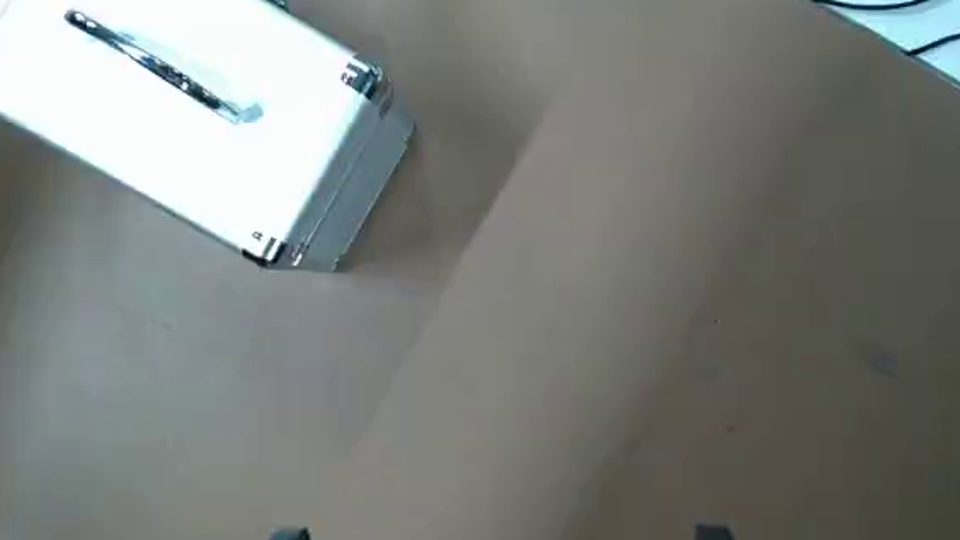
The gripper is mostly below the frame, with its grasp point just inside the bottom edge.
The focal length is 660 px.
I'd like to know the vertical offset, gripper frame, from my fingers' line to the kit seen at <203, 80>. In cm, please. A rough figure will do. Up 17 cm
Given the gripper's current pointing direction, how far ahead of the fingertips is the kit seen at <203, 80> (cm)? A rough figure will do. 30 cm
Which way is the kit seen at <203, 80>, left or right of the gripper jaws? Left
